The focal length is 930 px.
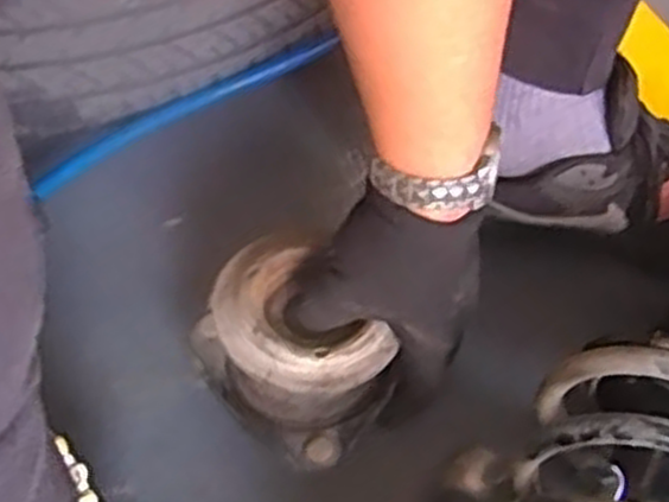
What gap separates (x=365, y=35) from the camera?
389 millimetres

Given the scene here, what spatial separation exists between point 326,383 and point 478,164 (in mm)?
141

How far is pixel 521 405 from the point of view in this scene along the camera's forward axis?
55.5 cm

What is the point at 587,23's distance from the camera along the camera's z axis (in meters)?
0.485

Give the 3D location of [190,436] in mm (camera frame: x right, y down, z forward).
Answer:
(-78, 104, 554)

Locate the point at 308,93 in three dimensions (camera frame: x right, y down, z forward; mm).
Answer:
(-18, -126, 755)

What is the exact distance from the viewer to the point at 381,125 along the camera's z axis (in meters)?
0.420

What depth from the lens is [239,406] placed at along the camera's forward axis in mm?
532

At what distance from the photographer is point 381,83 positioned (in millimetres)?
404

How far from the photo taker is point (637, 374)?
436mm

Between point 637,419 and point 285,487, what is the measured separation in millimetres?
219

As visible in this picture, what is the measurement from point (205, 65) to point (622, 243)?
12.18 inches

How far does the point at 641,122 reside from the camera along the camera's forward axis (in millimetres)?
544

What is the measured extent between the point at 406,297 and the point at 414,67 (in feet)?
0.427

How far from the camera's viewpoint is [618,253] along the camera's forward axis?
60.1 centimetres

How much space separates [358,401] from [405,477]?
6.1 centimetres

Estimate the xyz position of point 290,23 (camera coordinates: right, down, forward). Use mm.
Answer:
(-30, -167, 693)
